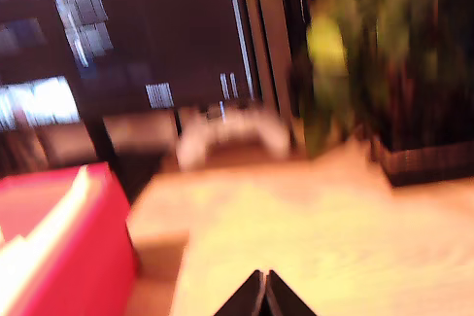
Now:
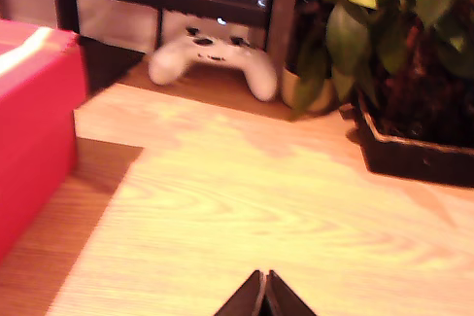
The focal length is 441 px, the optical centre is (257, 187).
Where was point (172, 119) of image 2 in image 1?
[207, 196]
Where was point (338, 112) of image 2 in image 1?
[353, 135]
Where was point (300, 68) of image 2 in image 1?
[303, 115]
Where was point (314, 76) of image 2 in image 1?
[318, 117]
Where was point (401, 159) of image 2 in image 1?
[418, 170]
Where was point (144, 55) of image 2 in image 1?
[170, 145]
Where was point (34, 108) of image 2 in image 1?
[94, 238]
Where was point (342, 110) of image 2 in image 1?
[356, 132]
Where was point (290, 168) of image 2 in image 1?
[320, 209]
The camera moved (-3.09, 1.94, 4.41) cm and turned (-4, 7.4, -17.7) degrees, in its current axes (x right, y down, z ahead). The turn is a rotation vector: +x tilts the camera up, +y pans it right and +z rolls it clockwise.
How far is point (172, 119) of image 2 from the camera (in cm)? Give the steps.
Match in image 1: (207, 196)
Lens distortion: small
Without the rotation = (207, 196) rotated by (4, -7.4, 17.7) degrees = (153, 141)
Parallax in y = 141 - 119 = 22 px
Pixels from centre = 141 - 187 = -46 px
Depth = (focal length · move down - pixels from centre · move ahead) / parallax = (441 · 1.94 - (-46) · 4.41) / 22 = (855.54 - (-202.86)) / 22 = 1058.4 / 22 = 48.1 cm
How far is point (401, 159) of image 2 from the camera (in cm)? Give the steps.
Match in image 1: (418, 170)
Lens distortion: small
Without the rotation = (418, 170) rotated by (4, -7.4, 17.7) degrees = (359, 180)
Parallax in x = 359 - 401 = -42 px
Pixels from centre = 359 - 257 = 102 px
Depth = (focal length · move right - pixels from centre · move ahead) / parallax = (441 · (-3.09) - 102 · 4.41) / (-42) = (-1362.69 - 449.82) / (-42) = -1812.51 / (-42) = 43.2 cm
